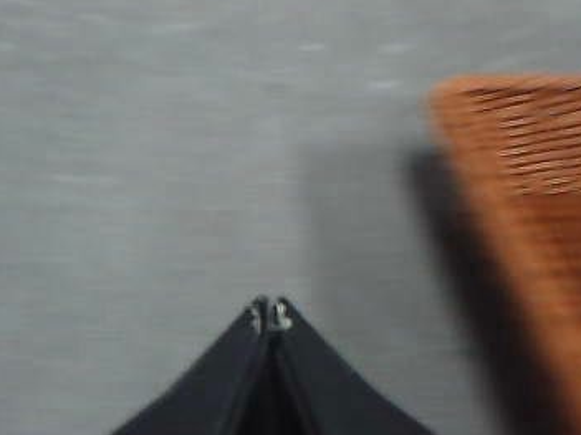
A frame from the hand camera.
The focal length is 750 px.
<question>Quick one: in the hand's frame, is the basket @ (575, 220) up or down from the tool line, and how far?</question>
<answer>It's 8.3 centimeters down in the gripper's frame.</answer>
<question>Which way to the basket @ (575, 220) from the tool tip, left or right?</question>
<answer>The basket @ (575, 220)? right.</answer>
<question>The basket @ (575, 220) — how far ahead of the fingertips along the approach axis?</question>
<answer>22.9 centimeters.</answer>
